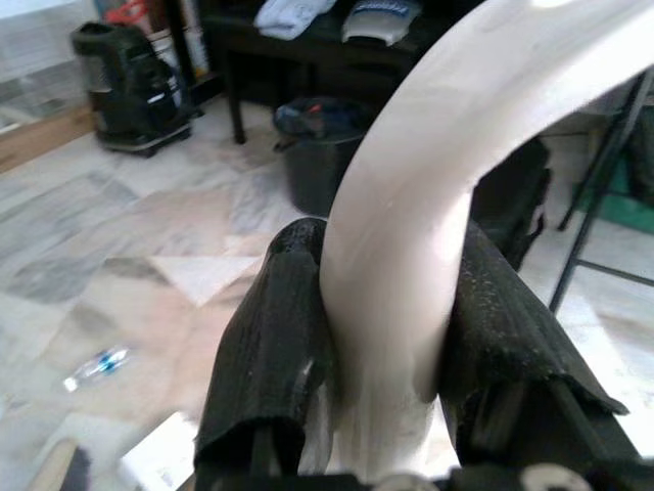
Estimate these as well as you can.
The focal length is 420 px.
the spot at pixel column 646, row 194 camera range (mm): 687
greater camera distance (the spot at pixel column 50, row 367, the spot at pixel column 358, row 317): spot at pixel column 50, row 367
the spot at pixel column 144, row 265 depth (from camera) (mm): 1041
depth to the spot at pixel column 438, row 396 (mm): 77
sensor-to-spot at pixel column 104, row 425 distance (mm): 773
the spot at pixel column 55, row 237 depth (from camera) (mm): 1120
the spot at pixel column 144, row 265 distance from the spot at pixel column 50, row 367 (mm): 300
